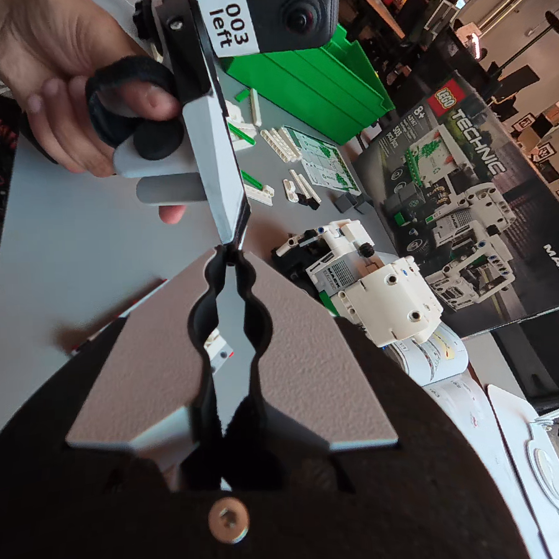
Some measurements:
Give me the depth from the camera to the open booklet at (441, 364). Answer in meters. 0.430 m
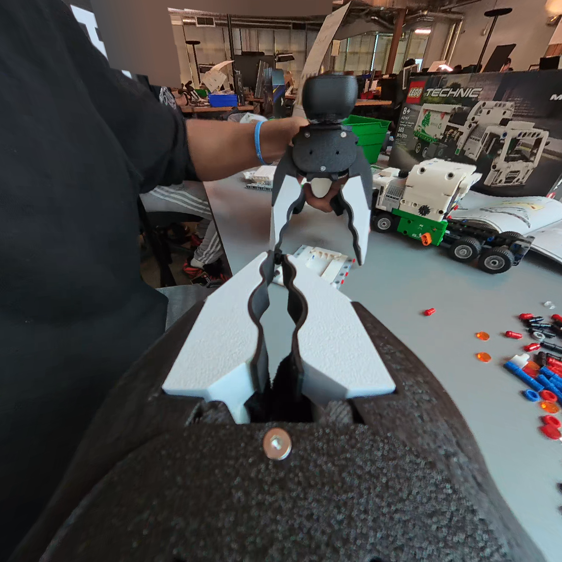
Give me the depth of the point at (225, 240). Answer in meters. 0.354 m
